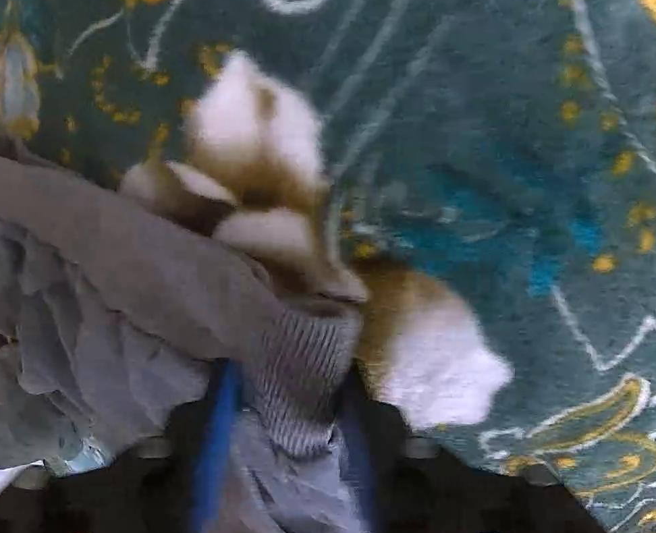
1. Work out which of the spot at (324, 471) and the spot at (375, 446) is closer to the camera.
the spot at (375, 446)
2. Is the spot at (104, 138) nearer to the camera than the spot at (450, 474), or the other way round?
the spot at (450, 474)
3. For this image, determine the depth of the spot at (216, 113).
approx. 112 millimetres
